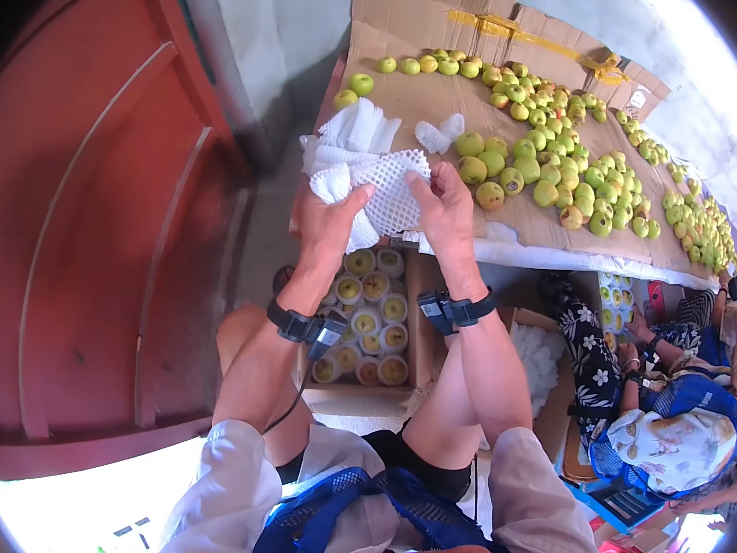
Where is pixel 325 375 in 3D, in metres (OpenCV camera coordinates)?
(-0.111, 0.253, 0.688)

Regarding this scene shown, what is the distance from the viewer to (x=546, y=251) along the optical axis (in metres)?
0.51

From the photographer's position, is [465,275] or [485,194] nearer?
[465,275]

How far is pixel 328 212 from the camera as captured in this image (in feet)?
1.05

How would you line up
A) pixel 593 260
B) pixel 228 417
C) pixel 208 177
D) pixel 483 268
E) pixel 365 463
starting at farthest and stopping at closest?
pixel 483 268 → pixel 208 177 → pixel 593 260 → pixel 365 463 → pixel 228 417

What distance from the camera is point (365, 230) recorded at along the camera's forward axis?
1.217ft

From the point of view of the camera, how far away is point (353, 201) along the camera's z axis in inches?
13.00

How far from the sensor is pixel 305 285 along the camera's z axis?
1.053 feet

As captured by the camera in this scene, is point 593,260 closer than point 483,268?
Yes

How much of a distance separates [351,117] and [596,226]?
2.044ft

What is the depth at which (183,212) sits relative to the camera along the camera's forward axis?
1.933ft

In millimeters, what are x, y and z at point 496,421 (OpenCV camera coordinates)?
(176, 198, 322)

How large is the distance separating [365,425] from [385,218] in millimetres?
672

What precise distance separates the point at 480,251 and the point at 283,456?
509mm

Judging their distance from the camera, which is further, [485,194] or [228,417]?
[485,194]

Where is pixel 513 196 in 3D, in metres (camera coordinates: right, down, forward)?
(0.319, -0.178, 0.547)

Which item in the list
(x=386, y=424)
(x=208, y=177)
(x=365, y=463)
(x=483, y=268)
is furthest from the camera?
(x=483, y=268)

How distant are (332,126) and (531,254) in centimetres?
49.5

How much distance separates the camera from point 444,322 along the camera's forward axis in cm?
38.1

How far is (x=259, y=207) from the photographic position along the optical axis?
38.62 inches

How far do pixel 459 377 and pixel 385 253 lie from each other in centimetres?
45.8

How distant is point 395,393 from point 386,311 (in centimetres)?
21.9

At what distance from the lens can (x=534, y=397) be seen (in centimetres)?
67.0
